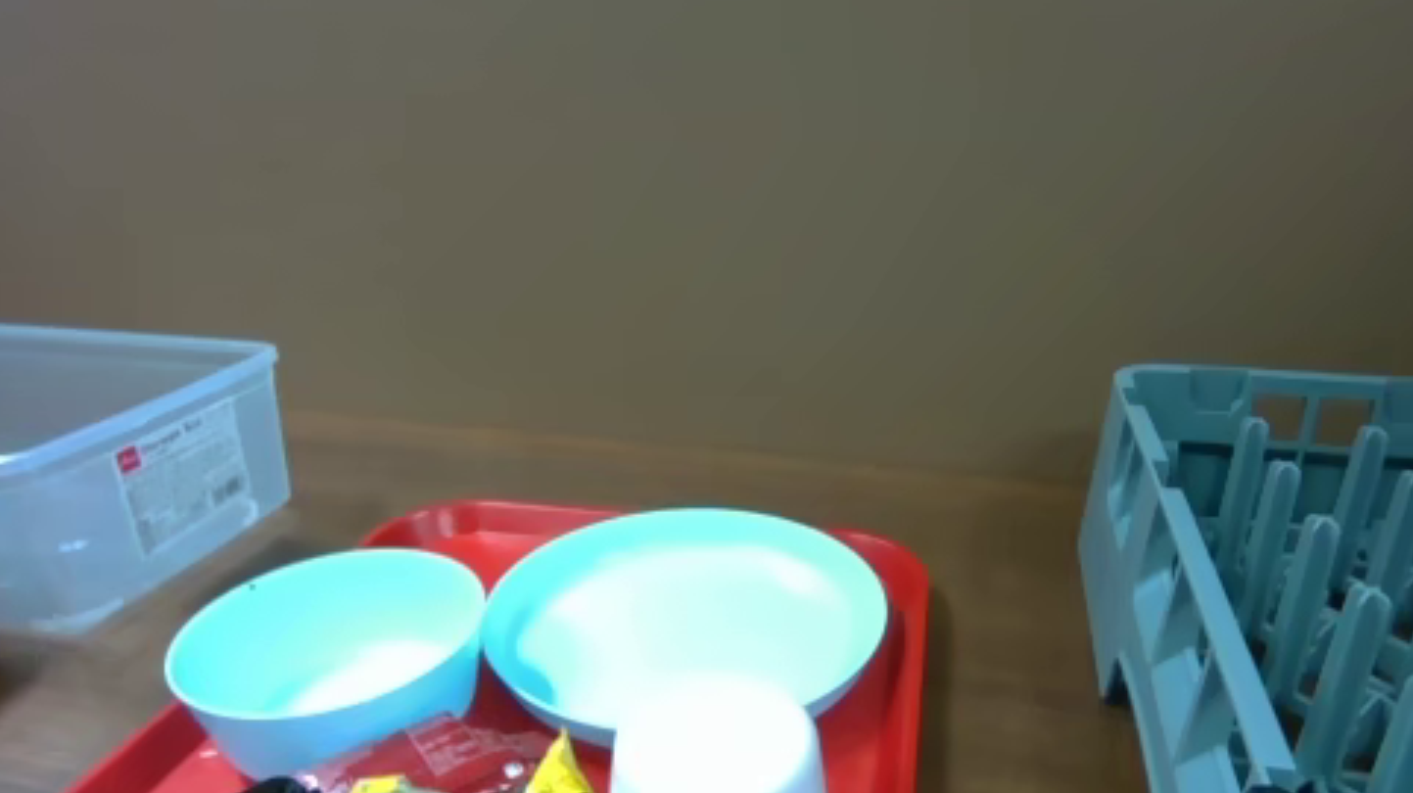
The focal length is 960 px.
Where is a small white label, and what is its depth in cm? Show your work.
Location: (183, 480)
Edge pixels: (127, 504), (243, 452)
Apparent size = sqrt((243 - 127)^2 + (504 - 452)^2) = 127 px
True size ≈ 7.0 cm
Depth = focal length * true size / apparent size = 960 * 7.0 / 127 = 52.9 cm
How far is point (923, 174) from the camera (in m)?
0.55
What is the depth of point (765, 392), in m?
0.64
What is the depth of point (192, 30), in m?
0.62
